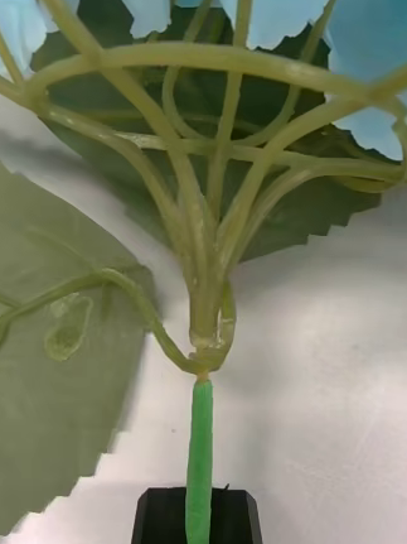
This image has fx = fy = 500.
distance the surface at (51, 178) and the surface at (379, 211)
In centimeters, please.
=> 7.2 cm
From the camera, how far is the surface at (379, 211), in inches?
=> 4.3 in
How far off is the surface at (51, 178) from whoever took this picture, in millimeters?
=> 108 mm
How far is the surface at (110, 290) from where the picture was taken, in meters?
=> 0.108 m
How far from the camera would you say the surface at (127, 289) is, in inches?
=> 4.3 in
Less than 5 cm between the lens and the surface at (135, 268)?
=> no
